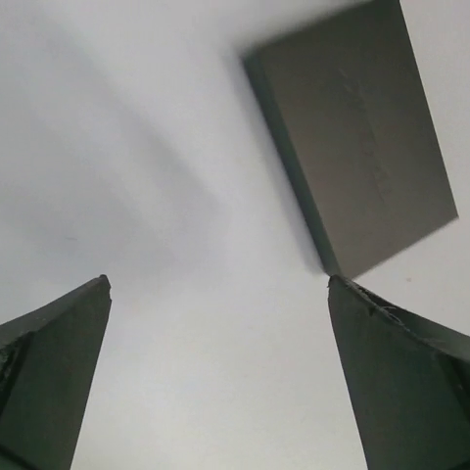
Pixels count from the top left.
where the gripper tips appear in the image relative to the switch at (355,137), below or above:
below
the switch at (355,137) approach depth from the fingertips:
122 millimetres
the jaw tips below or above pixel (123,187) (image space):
below
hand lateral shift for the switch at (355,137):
right: 88 millimetres
